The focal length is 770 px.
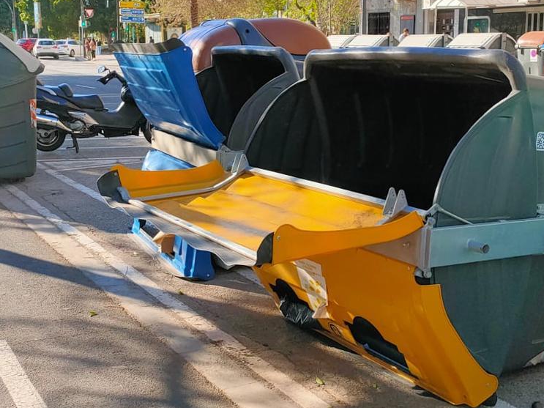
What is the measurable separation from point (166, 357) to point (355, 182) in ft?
5.45

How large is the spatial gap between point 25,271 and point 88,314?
1238 millimetres

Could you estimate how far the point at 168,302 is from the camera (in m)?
5.54

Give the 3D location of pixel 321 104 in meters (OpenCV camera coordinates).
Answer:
(0.32, -0.64, 4.95)

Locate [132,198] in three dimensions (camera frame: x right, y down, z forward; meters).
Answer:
(-0.85, -0.03, 4.68)

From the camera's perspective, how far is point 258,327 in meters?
5.05

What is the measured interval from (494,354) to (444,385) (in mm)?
286

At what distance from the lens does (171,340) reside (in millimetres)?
4818

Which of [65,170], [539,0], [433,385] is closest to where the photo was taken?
[433,385]

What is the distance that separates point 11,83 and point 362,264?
23.1ft

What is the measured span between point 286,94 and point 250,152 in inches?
18.1

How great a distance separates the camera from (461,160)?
3371 millimetres

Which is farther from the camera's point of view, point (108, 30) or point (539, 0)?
point (108, 30)

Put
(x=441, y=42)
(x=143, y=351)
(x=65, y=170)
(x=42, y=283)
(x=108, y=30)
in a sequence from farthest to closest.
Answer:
(x=108, y=30) > (x=441, y=42) > (x=65, y=170) > (x=42, y=283) > (x=143, y=351)

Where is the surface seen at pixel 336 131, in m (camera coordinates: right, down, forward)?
(0.42, -0.48, 5.06)

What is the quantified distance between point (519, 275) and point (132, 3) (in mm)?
53595

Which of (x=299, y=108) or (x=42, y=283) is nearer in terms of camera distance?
(x=299, y=108)

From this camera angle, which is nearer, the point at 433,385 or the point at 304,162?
the point at 433,385

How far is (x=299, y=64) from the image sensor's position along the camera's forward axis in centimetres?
723

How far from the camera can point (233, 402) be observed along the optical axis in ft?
13.0

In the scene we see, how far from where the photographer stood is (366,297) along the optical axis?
3778 millimetres

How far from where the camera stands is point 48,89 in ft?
39.3

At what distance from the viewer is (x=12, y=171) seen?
981 centimetres
